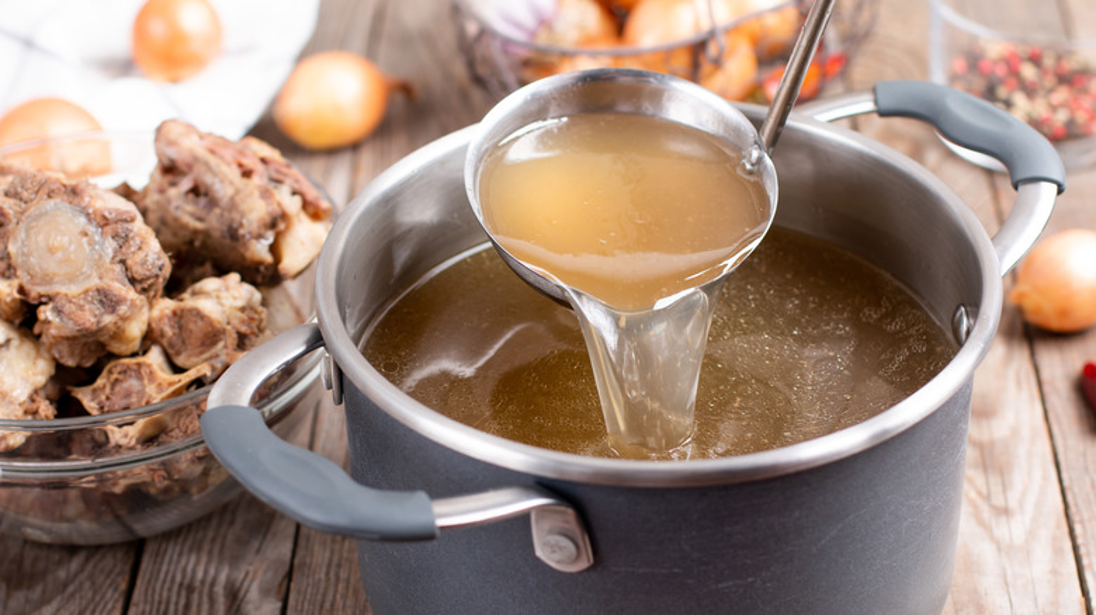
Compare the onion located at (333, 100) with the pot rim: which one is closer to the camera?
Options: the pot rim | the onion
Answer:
the pot rim
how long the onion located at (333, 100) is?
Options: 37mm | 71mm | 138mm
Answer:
71mm
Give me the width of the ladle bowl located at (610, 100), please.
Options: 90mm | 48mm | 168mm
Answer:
90mm
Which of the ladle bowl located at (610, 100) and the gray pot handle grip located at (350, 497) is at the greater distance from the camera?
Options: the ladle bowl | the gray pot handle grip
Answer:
the ladle bowl
